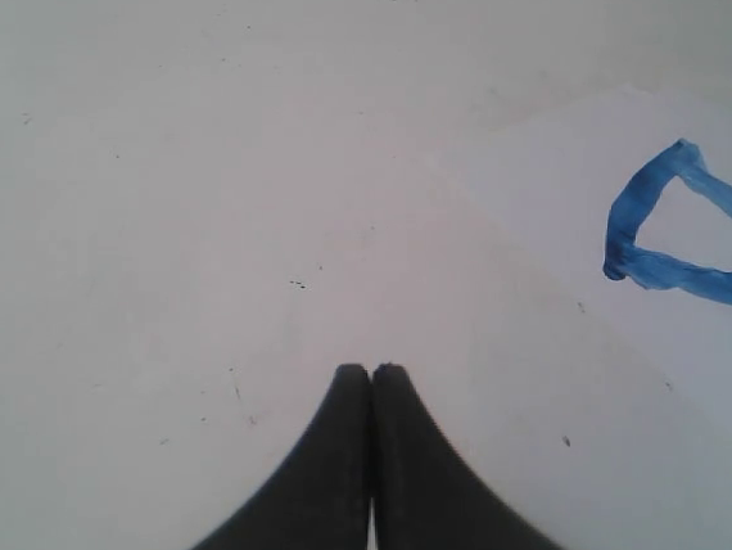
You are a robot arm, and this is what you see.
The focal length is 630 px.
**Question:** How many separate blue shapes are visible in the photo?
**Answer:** There is one blue shape visible.

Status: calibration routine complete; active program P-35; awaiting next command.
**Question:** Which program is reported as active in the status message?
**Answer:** The active program is P-35.

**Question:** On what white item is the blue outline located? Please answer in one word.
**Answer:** Paper

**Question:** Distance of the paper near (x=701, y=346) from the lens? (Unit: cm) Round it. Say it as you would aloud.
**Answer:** thirty centimetres

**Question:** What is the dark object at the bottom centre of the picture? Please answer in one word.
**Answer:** Gripper

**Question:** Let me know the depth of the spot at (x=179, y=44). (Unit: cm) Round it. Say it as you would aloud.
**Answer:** fifty-one centimetres

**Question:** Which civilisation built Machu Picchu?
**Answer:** The Inca civilisation

